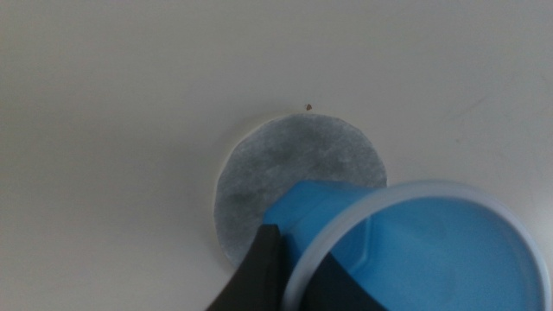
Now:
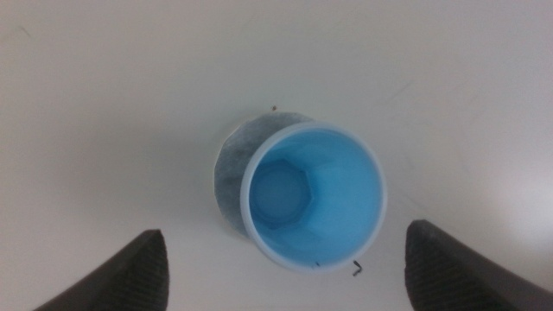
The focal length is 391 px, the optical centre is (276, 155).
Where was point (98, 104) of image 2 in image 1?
[80, 63]
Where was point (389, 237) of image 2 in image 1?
hidden
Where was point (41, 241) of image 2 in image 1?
out of view
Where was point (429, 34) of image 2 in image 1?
[519, 39]
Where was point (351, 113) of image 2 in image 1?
[410, 126]
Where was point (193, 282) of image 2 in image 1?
out of view
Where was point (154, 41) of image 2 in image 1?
out of view
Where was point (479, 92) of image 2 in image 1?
out of view
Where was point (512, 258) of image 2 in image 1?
out of view
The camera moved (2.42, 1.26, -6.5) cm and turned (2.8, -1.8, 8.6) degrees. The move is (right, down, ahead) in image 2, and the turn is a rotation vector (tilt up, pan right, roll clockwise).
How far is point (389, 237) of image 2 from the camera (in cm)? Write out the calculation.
Same point in image 1: hidden, so can't triangulate
Estimated depth ≈ 27.9 cm
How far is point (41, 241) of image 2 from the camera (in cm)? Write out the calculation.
Same point in image 1: out of view, so can't triangulate
Estimated depth ≈ 23.5 cm
